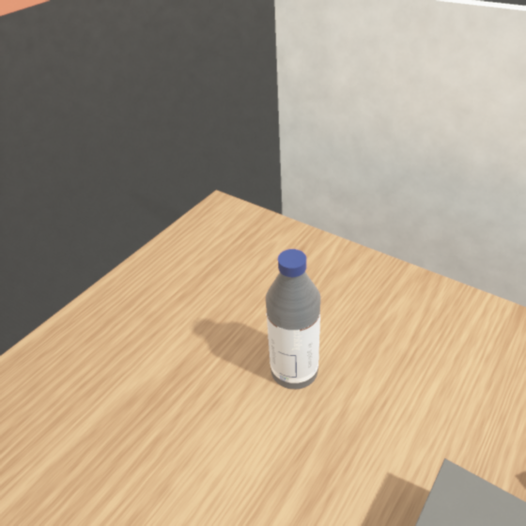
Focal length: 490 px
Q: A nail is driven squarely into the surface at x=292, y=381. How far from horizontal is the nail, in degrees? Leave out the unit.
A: 0
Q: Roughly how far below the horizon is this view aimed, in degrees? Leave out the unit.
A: 43
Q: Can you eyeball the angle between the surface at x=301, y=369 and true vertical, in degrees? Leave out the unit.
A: 0
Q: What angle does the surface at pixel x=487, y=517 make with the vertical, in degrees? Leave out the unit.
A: 90
